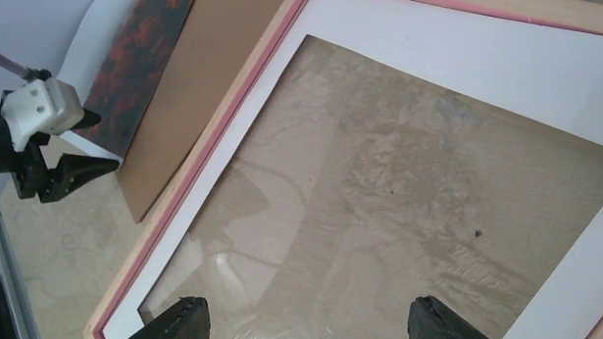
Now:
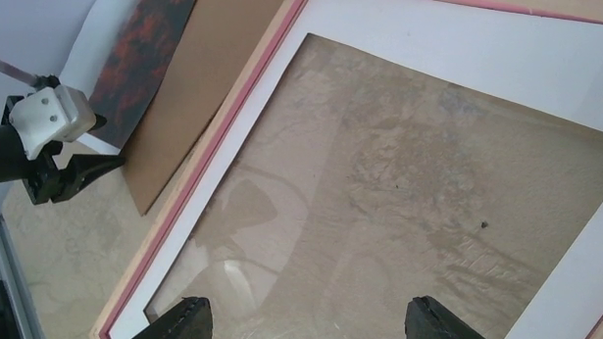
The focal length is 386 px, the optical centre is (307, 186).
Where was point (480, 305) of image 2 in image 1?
[472, 314]
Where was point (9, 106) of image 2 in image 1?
[3, 99]
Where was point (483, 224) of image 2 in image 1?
[477, 233]
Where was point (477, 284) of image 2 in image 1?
[469, 293]
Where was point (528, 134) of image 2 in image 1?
[524, 144]
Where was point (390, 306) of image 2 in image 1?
[383, 312]
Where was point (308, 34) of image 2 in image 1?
[307, 36]
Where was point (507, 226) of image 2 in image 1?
[500, 236]
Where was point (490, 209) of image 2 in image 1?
[484, 218]
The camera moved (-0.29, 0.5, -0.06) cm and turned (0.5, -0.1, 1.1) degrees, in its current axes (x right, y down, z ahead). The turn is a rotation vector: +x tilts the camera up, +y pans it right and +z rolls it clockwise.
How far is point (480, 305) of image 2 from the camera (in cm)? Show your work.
In image 1: (472, 314)
Lens distortion: small
Without the rotation = (472, 314) rotated by (-0.5, 0.1, -1.1) degrees = (476, 315)
Disparity in y = 315 − 305 = 10 px
Pixels from centre = 315 − 186 = 129 px
Depth = (focal length × move down − pixels from centre × move ahead) / disparity = (386 × 0.5 − 129 × (-0.06)) / 10 = (193 − (-7.74)) / 10 = 200.74 / 10 = 20.1 cm
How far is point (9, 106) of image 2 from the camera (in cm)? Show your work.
In image 1: (3, 99)
Lens distortion: small
Without the rotation = (3, 99) rotated by (-0.5, 0.1, -1.1) degrees = (3, 108)
Disparity in x = 3 − 9 = -6 px, too small to triangulate
Depth ≈ 38.9 cm
